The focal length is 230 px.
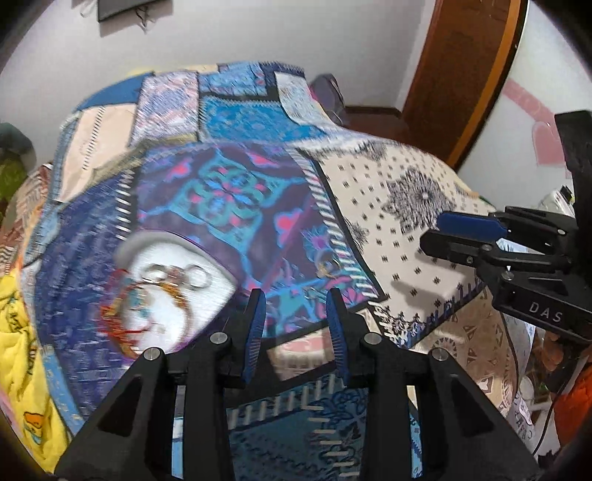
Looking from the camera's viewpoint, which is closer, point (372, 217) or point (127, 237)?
point (127, 237)

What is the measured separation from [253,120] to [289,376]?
1.717 feet

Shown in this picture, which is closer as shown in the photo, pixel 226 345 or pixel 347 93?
pixel 226 345

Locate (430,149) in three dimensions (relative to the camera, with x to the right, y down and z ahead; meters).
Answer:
(1.142, -0.767, 1.608)

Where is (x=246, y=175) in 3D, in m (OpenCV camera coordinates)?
(-0.053, -0.065, 0.224)

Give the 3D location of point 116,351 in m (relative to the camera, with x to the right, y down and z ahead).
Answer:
(-0.112, 0.070, 0.094)

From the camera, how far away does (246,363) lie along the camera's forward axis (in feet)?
0.227

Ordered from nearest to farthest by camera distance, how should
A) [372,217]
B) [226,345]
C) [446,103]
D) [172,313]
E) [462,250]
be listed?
[226,345], [462,250], [172,313], [372,217], [446,103]

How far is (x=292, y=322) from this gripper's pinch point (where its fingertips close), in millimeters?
47

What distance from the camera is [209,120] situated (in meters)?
0.444

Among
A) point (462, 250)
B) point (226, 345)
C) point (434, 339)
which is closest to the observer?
point (226, 345)

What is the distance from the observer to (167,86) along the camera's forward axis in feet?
1.460

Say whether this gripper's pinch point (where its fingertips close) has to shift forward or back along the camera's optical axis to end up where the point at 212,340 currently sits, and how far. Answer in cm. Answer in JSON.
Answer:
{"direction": "back", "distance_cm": 5.7}

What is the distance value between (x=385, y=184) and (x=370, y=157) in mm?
55

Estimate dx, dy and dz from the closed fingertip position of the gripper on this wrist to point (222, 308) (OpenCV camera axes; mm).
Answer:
(-48, 10, 6)

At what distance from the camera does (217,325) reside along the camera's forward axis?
13.2cm

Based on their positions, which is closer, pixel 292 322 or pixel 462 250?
pixel 462 250

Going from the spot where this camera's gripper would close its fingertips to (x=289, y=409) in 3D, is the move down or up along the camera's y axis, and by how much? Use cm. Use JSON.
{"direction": "down", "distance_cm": 7.9}

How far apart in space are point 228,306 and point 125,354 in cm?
8.1

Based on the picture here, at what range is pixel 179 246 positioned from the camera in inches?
6.24

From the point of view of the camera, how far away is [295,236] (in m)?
0.208

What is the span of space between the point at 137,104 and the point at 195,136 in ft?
1.041

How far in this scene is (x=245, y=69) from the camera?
0.542m

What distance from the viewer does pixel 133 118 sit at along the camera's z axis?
15.35 inches

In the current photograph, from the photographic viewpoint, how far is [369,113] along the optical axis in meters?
1.759

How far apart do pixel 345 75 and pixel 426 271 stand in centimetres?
175.2

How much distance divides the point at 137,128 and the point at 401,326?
0.605 metres
